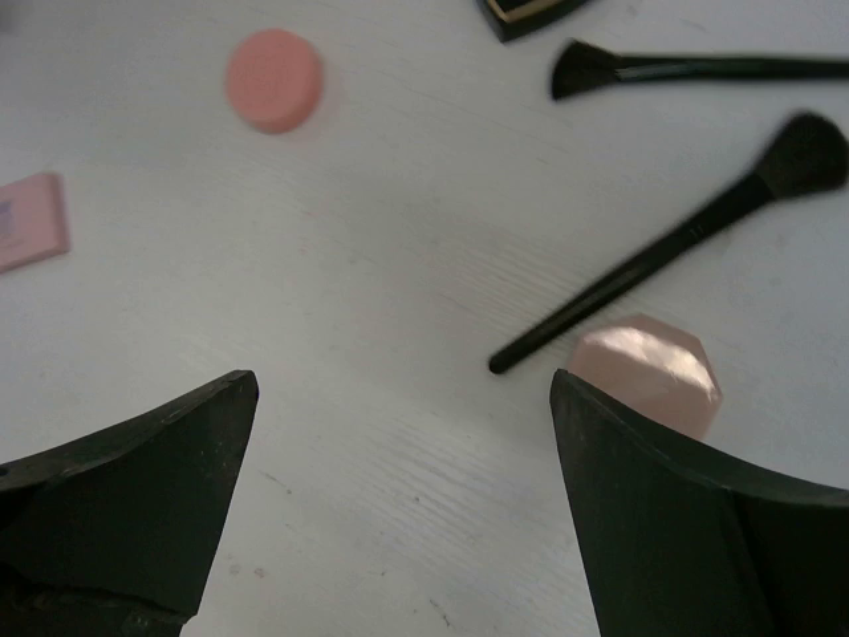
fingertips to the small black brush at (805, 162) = 21.7 cm
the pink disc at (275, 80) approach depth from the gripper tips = 19.9 cm
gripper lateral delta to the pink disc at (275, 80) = left 7.7 cm
